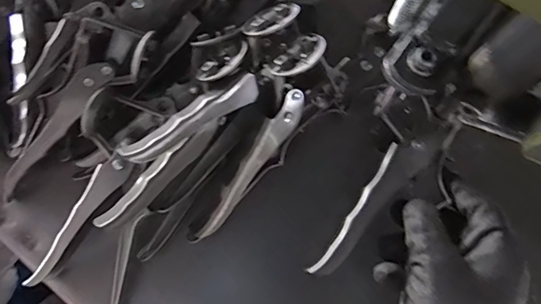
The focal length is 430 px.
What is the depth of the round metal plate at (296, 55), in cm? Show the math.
Edges: (274, 76), (321, 35)
Actual size ~ 4.5 cm
Size in the image = sqrt((321 - 274)**2 + (76 - 35)**2) = 62 px
Distance from the camera = focal length * actual size / size in the image = 430 * 4.5 / 62 = 31.2 cm
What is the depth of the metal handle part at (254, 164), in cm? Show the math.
Edges: (304, 93), (192, 240)
Actual size ~ 14.1 cm
Size in the image = sqrt((304 - 192)**2 + (240 - 93)**2) = 185 px
Distance from the camera = focal length * actual size / size in the image = 430 * 14.1 / 185 = 32.8 cm
